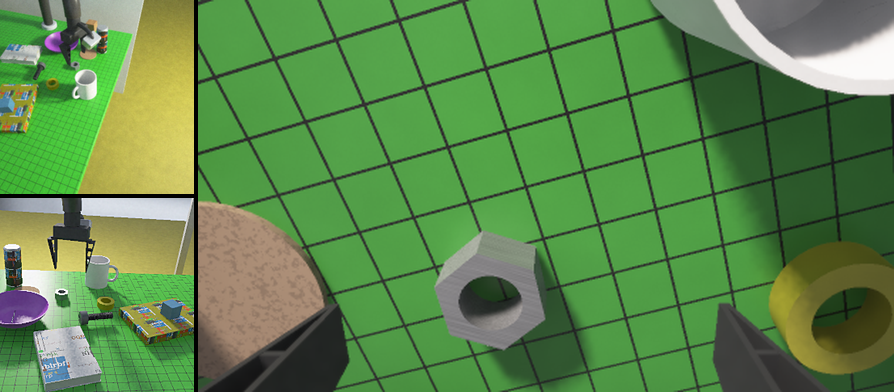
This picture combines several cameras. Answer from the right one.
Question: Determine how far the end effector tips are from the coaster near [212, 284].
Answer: 160 mm

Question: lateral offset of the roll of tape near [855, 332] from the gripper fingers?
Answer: right: 132 mm

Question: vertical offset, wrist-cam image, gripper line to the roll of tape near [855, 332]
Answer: down: 52 mm

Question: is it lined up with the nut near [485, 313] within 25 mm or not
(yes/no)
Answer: no

